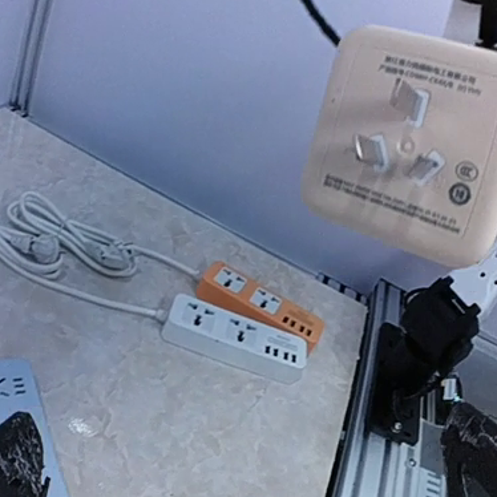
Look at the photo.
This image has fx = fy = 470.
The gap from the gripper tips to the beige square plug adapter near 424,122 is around 3.4 inches.
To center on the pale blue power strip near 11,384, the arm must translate left.
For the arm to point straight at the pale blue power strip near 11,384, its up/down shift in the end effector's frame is 7.8 inches down.
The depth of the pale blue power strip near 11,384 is 13.6 inches.
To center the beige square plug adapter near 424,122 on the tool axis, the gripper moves 1.8 inches right and 2.3 inches up.
